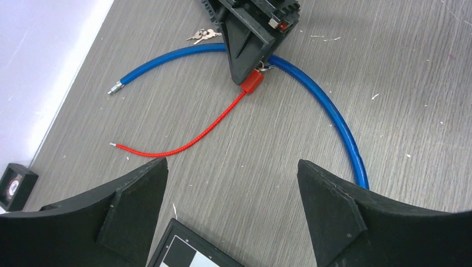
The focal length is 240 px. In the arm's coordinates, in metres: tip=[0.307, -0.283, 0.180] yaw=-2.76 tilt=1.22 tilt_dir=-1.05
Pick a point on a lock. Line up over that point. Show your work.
Lock: pixel (251, 83)
Where the gripper would land: (279, 188)
Offset right in the picture ~ -0.026 m
Offset up in the picture ~ 0.139 m
Picture right, in the arm's axes = (cos(yaw), sin(yaw)) = (cos(-2.76), sin(-2.76)) = (-0.928, -0.372)
Picture up, in the arm's axes = (-sin(yaw), cos(yaw)) = (0.372, -0.928)
Move = offset right * picture right + offset up * picture up = -0.026 * (-0.928, -0.372) + 0.139 * (0.372, -0.928) = (0.076, -0.119) m
New position = tip + move = (0.307, -0.283) + (0.076, -0.119) = (0.383, -0.402) m
Distance to move = sqrt(0.076**2 + (-0.119)**2) = 0.141 m
Already lined up (within 0.02 m)? 0.141 >= 0.02, so no
